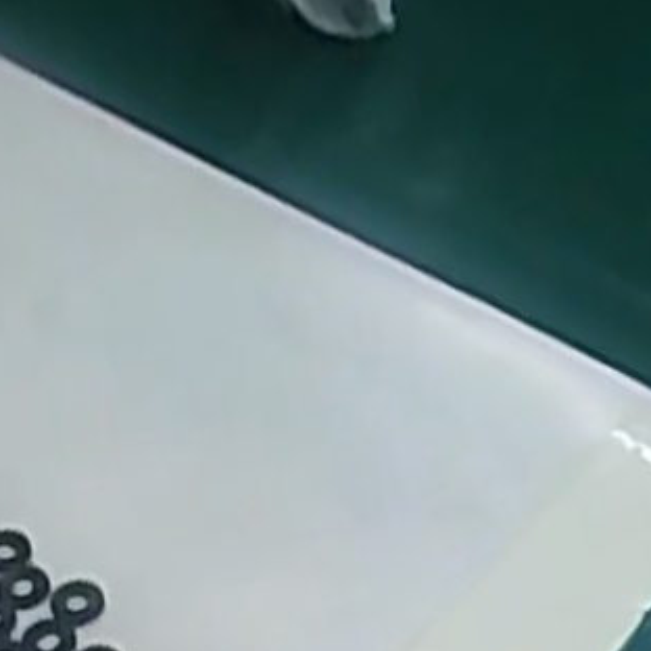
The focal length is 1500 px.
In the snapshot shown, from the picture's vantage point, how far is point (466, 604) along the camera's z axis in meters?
0.306

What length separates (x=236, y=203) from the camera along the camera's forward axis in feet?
1.294

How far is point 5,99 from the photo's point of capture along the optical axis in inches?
16.34

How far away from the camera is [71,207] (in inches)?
15.55

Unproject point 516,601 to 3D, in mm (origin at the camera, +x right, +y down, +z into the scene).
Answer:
(39, 57, 306)

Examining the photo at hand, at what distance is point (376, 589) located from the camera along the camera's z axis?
0.308m

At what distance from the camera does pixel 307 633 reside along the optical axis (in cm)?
29.9

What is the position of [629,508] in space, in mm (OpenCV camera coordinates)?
(65, 39, 322)

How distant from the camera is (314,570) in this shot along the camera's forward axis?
312mm

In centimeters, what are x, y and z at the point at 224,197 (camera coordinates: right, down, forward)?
(-2.7, -3.3, 39.7)

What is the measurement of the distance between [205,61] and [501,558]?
1.483 feet

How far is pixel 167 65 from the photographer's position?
0.719 meters

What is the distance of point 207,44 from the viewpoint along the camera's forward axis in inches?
27.99
